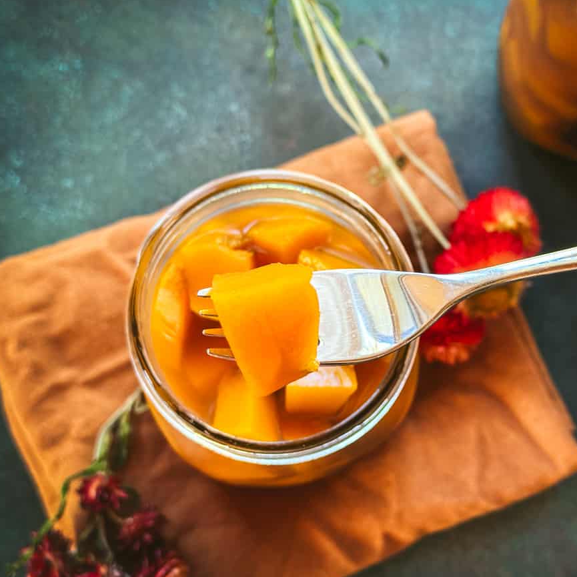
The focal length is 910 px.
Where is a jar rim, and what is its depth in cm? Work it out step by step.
Pixel: (198, 423)
Endpoints: (241, 171), (282, 464)
Span in the image = √((282 − 241)² + (464 − 171)²) = 296 px
True span ≈ 8.3 cm
Depth = focal length × true span ÷ span in the image = 910 × 8.3 ÷ 296 = 25.5 cm
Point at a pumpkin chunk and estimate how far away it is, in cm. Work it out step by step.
Pixel: (269, 323)
Endpoints: (258, 268), (282, 385)
Span in the image = √((282 − 258)² + (385 − 268)²) = 119 px
True span ≈ 3.0 cm
Depth = focal length × true span ÷ span in the image = 910 × 3.0 ÷ 119 = 22.9 cm
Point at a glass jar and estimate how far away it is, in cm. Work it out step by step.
Pixel: (227, 446)
Endpoints: (247, 172), (283, 484)
Span in the image = √((283 − 247)² + (484 − 172)²) = 314 px
True span ≈ 9.2 cm
Depth = focal length × true span ÷ span in the image = 910 × 9.2 ÷ 314 = 26.7 cm
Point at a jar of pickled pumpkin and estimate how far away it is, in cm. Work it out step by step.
Pixel: (219, 387)
Endpoints: (240, 173), (281, 485)
Span in the image = √((281 − 240)² + (485 − 173)²) = 315 px
True span ≈ 9.1 cm
Depth = focal length × true span ÷ span in the image = 910 × 9.1 ÷ 315 = 26.3 cm
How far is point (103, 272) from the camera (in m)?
0.328
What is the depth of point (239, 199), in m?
0.276
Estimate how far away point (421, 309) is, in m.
0.254
